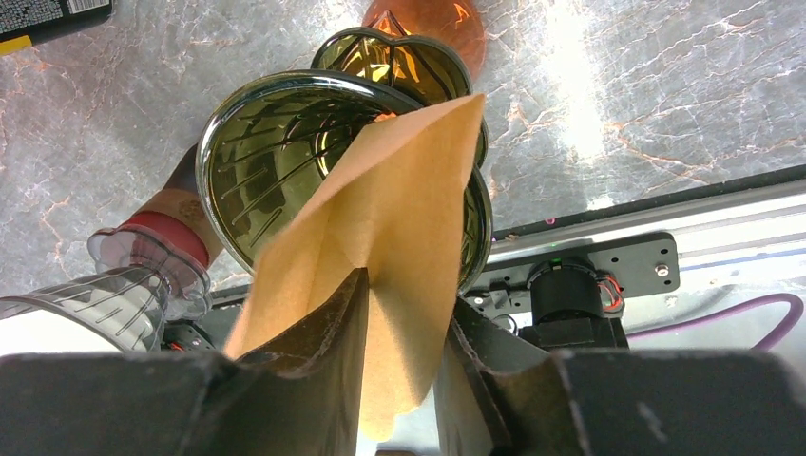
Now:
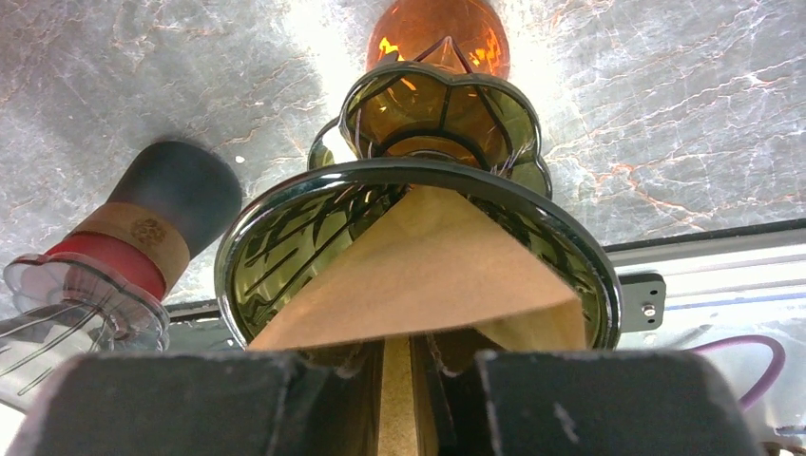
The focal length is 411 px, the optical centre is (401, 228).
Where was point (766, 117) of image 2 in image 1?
[747, 61]
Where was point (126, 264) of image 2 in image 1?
[175, 235]
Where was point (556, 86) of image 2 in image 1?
[533, 54]
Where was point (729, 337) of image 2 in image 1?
[758, 297]
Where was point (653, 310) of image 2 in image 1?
[666, 270]
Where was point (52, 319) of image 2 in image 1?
[121, 276]
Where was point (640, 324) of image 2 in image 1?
[656, 286]
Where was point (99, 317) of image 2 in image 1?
[156, 278]
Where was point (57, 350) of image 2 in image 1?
[125, 296]
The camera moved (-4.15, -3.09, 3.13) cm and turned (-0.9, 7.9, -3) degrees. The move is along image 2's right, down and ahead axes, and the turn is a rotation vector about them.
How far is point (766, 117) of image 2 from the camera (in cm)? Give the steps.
Match in image 1: (747, 61)
Lens distortion: small
Without the rotation = (747, 61) rotated by (0.9, -7.9, 3) degrees = (669, 85)
Parallax in x = 669 - 766 = -97 px
Pixels from centre = 669 - 401 = 268 px
Depth = (focal length * move right - pixels from centre * move ahead) / parallax = (411 * (-4.15) - 268 * 3.13) / (-97) = (-1705.65 - 838.84) / (-97) = -2544.49 / (-97) = 26.2 cm
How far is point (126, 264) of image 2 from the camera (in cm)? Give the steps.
Match in image 1: (175, 235)
Lens distortion: small
Without the rotation = (175, 235) rotated by (0.9, -7.9, 3) degrees = (95, 214)
Parallax in y = 214 - 264 = -50 px
Pixels from centre = 214 - 228 = -14 px
Depth = (focal length * move down - pixels from centre * move ahead) / parallax = (411 * (-3.09) - (-14) * 3.13) / (-50) = (-1269.99 - (-43.82)) / (-50) = -1226.17 / (-50) = 24.5 cm
